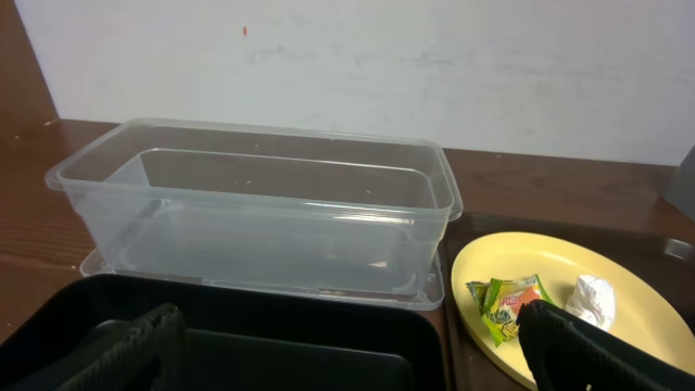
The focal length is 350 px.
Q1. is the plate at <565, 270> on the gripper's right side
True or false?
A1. true

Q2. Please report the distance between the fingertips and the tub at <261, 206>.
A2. 18.2 centimetres

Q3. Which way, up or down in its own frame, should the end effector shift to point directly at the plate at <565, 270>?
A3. down

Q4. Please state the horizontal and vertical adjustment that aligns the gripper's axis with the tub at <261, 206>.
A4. 6.6 centimetres to the left and 5.1 centimetres down

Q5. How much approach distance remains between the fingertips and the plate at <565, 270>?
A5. 20.9 centimetres

